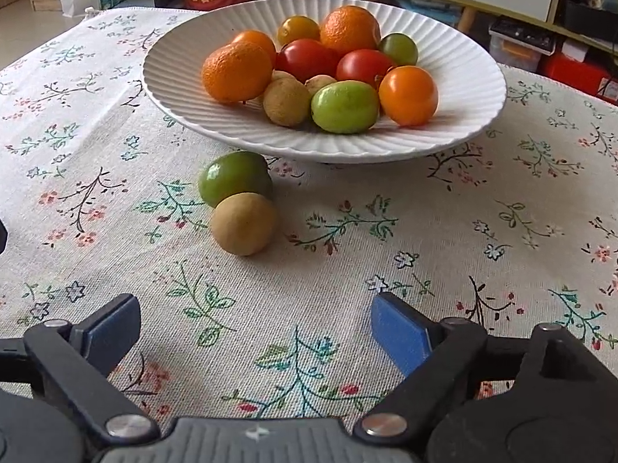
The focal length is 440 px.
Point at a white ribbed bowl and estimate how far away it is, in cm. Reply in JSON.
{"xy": [462, 60], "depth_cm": 23.6}
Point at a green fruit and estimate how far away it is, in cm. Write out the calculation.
Location: (234, 177)
Edges: (197, 184), (268, 172)
Apparent size = sqrt((268 - 197)^2 + (184 - 172)^2) = 72 px
True size ≈ 3.2 cm
Depth = focal length * true size / apparent size = 440 * 3.2 / 72 = 19.6 cm
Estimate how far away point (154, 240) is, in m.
0.189
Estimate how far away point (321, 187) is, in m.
0.207
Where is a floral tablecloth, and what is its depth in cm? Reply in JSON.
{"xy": [550, 246], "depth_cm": 17.5}
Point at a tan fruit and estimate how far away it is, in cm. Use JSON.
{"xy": [243, 224], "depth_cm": 16.9}
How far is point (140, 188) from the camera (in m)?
0.216
